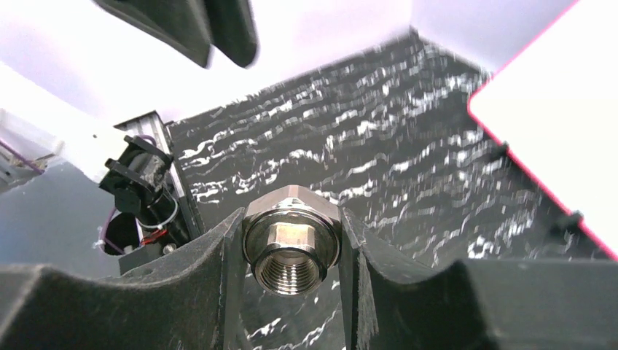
Tell me the distance between the camera and the spot at pixel (311, 312). [inches] Format: JSON
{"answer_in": 15.9}
Estimate how far from the lens the spot at pixel (135, 73) is. [inches] Format: JSON
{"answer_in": 26.0}
So is the spot at pixel (436, 308) further from the camera than 1 inch, would you say? Format: JSON
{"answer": true}
Say the depth of the spot at pixel (233, 319). [inches] Format: JSON
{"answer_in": 4.5}
Could you estimate how far the spot at pixel (250, 233) is from the camera in inches? Format: JSON
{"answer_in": 4.9}
What is the distance between the spot at pixel (311, 312) and the spot at pixel (233, 319), measured point to point in inches? Format: JSON
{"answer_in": 12.4}
What is the direct line distance between the spot at pixel (579, 244) and the spot at pixel (436, 308) in inches? Format: JSON
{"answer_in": 20.7}
